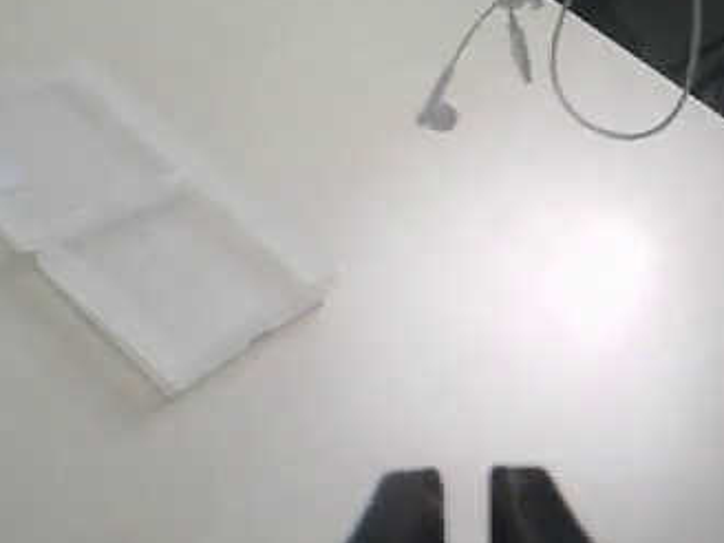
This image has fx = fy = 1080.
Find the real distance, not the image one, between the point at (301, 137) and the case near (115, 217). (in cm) 14.0 cm
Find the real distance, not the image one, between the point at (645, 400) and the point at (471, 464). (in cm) 13.2 cm
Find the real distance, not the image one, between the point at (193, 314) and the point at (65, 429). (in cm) 8.4 cm
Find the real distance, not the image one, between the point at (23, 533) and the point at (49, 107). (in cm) 24.2 cm
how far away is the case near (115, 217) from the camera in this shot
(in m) 0.519 m
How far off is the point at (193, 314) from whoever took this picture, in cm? 49.3 cm
